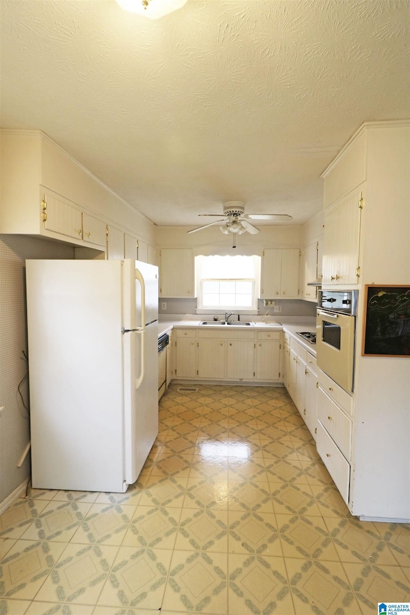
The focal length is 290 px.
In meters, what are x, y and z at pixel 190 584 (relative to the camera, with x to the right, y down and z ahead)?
(-0.07, 1.41, 1.46)

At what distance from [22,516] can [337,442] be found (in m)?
2.17

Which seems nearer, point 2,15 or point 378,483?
point 2,15

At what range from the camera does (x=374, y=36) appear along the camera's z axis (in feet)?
3.59

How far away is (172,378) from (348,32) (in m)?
4.11

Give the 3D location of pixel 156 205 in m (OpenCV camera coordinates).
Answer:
(-0.58, -1.21, 3.43)

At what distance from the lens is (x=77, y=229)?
2.26m

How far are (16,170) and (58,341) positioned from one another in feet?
3.71

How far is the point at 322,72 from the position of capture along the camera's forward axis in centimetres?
127

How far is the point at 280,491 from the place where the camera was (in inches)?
84.0

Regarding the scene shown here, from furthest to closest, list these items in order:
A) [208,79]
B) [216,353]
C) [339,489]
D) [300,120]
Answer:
1. [216,353]
2. [339,489]
3. [300,120]
4. [208,79]

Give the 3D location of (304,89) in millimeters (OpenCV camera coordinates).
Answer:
(476, -1041, 1374)

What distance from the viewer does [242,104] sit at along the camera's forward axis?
1.49 meters

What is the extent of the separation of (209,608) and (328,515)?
0.97 metres

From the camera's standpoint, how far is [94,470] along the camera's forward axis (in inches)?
82.0

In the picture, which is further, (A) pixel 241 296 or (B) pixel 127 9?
(A) pixel 241 296

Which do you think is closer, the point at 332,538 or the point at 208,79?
the point at 208,79

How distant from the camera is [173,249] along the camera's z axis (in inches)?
182

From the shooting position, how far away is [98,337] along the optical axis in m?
2.00

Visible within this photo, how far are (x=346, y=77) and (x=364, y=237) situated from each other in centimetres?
80

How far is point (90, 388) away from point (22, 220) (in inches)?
46.9

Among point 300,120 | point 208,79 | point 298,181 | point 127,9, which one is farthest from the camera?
point 298,181

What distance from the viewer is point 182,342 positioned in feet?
14.2
